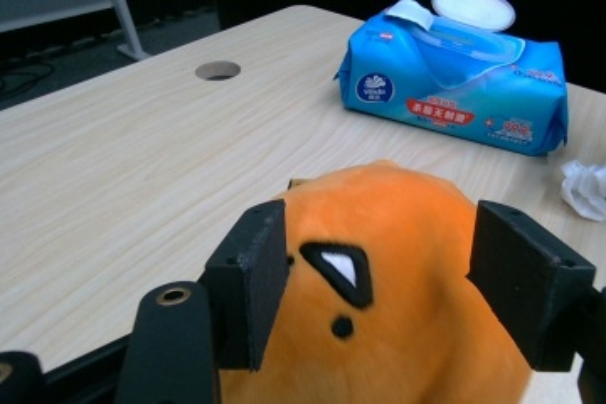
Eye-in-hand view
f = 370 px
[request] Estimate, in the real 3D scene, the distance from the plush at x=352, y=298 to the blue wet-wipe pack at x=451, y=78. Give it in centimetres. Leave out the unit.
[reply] 26.3
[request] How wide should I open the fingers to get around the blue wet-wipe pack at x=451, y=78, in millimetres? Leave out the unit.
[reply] 106
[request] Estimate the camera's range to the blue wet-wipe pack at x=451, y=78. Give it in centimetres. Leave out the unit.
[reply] 30.7
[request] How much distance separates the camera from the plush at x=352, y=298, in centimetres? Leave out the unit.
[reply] 9.5
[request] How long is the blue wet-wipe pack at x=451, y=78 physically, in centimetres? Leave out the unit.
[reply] 18.9
